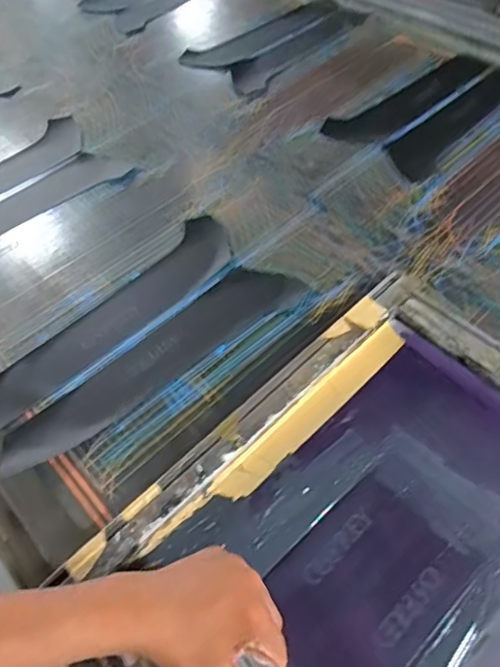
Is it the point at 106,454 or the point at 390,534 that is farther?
the point at 106,454

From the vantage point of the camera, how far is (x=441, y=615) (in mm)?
531

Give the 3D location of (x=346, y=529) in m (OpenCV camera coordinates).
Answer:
(0.098, 0.198, 0.578)

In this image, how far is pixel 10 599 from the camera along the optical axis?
1.236 ft

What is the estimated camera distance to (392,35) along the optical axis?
1.18 meters

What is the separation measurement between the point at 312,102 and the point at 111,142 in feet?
1.27

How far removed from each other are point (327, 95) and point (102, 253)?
549 mm

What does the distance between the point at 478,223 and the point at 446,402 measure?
1.089ft

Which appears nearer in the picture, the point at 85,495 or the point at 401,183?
the point at 85,495

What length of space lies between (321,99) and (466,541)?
2.675ft

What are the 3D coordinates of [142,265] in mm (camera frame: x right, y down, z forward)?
(-158, -100, 811)

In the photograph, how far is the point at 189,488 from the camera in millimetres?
585

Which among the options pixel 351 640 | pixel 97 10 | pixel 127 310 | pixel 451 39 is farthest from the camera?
pixel 97 10

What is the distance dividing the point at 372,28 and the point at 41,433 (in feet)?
3.56

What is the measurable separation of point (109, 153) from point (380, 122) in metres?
0.49

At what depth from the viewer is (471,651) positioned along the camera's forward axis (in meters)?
0.52

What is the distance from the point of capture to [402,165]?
3.026 ft

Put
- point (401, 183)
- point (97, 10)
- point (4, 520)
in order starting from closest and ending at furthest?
1. point (4, 520)
2. point (401, 183)
3. point (97, 10)

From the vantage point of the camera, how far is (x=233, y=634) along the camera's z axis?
39.4 cm

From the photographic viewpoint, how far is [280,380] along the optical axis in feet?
2.17

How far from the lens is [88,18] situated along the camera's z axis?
51.31 inches

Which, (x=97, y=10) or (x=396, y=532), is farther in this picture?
(x=97, y=10)

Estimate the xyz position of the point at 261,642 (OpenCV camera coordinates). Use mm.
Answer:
(8, 217, 404)
